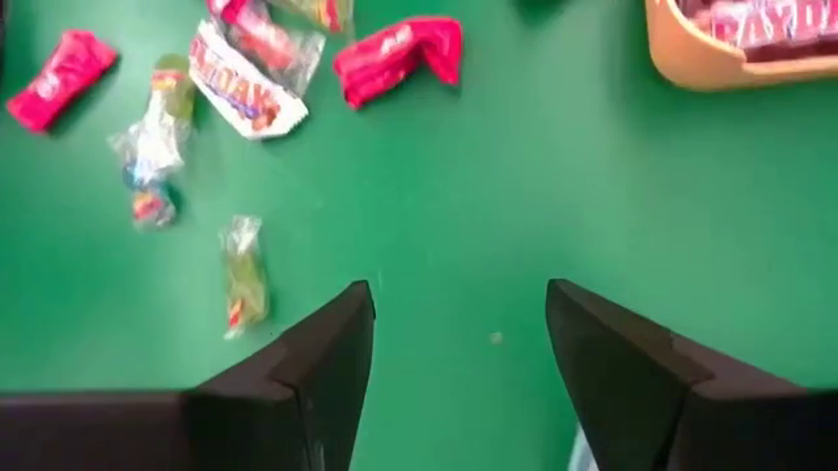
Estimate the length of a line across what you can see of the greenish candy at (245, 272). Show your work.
Physical size ≈ 6.7 cm
Opposite edges: (245, 216), (246, 327)
Size in the image = sqrt((246 - 245)^2 + (327 - 216)^2) = 111 px
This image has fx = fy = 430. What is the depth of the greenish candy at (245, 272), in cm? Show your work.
Depth = focal length * physical size / size in the image = 430 * 6.7 / 111 = 26.0 cm
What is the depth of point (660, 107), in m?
0.21
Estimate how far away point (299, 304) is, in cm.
25.2
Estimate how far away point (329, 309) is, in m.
0.09
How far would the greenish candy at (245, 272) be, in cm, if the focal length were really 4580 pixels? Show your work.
Depth = focal length * physical size / size in the image = 4580 * 6.7 / 111 = 276.5 cm
